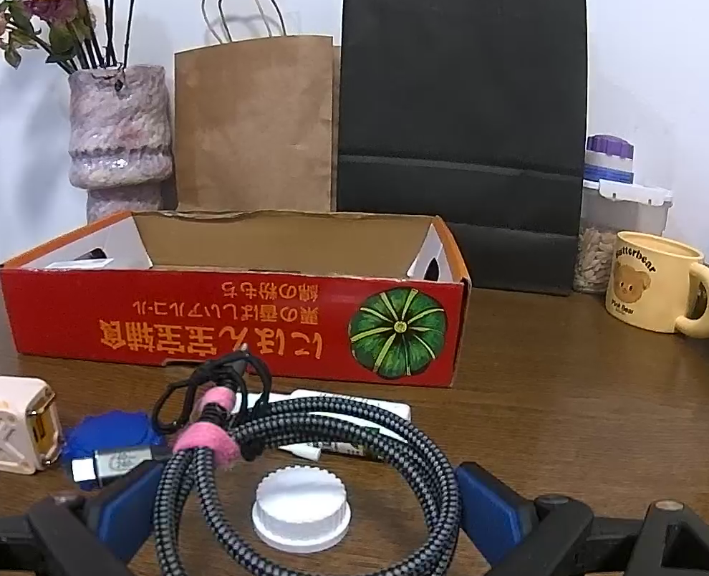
closer one? the pink strap at pixel <203, 443> / the spot at pixel <26, 346>
Reply in plain English.
The pink strap at pixel <203, 443> is closer to the camera.
I'm trying to tell which is farther from the camera, the spot at pixel <500, 516> or the spot at pixel <460, 79>. Reply in plain English.
Farther: the spot at pixel <460, 79>
In this picture, how far from the camera is the spot at pixel <45, 119>? Reply in plain English.
The depth is 27.4 inches.
What distance is the spot at pixel <220, 11> from the camera at? Reply in plain English.
The spot at pixel <220, 11> sits about 24.1 inches away.
Next, the distance between the spot at pixel <45, 119> and the pink strap at pixel <203, 443>. Reply in plain English.
It comes to 30.4 inches.
